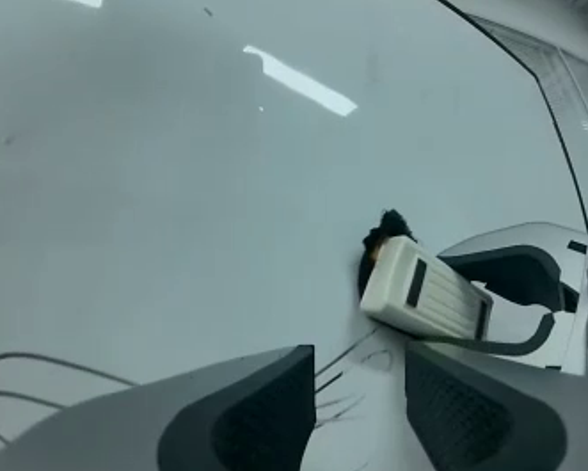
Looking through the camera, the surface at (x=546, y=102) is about 44 centimetres away.
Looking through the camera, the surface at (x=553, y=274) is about 11 centimetres away.
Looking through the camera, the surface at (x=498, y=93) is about 32 centimetres away.
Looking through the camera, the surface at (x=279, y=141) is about 18 centimetres away.
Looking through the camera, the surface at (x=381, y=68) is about 23 centimetres away.
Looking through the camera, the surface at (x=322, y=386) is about 16 centimetres away.
